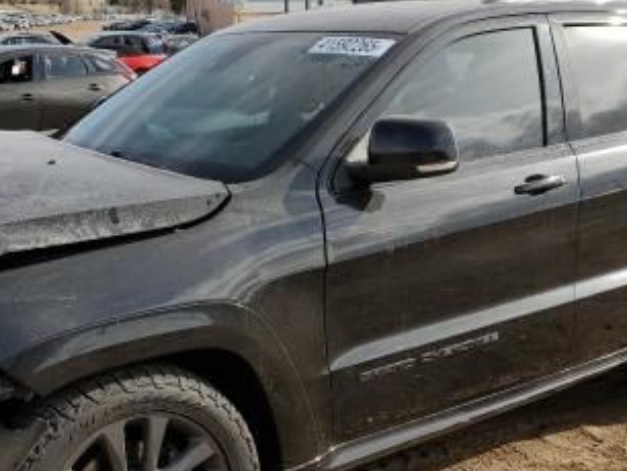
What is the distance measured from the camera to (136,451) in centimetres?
289

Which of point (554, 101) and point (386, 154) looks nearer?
point (386, 154)

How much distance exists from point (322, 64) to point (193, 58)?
0.82 metres

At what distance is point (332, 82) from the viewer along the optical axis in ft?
11.4

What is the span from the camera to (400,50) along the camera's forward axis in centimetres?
352

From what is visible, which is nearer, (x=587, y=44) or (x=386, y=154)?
(x=386, y=154)

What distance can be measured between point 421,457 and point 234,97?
1651 mm

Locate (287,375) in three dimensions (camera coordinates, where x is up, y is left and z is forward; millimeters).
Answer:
(-425, 78, 3082)

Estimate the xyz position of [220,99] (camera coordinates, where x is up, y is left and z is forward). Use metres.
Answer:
(0.50, 0.34, 3.77)

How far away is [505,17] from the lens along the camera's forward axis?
151 inches

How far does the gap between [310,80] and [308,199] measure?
58 cm

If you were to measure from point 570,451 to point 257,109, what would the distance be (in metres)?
1.96

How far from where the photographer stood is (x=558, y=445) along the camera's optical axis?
4311 mm

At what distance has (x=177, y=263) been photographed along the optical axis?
2.89m

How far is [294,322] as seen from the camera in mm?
3089

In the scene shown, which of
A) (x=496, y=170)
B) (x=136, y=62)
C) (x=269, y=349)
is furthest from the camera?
(x=136, y=62)

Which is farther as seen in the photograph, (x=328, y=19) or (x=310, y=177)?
(x=328, y=19)

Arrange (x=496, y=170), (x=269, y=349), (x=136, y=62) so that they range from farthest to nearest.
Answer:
(x=136, y=62) → (x=496, y=170) → (x=269, y=349)

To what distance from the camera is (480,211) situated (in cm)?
355

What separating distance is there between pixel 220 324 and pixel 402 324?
28.8 inches

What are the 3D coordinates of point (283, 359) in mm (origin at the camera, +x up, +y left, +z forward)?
(-373, 90, 3065)

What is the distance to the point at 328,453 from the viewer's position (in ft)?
10.7

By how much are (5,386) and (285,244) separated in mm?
939
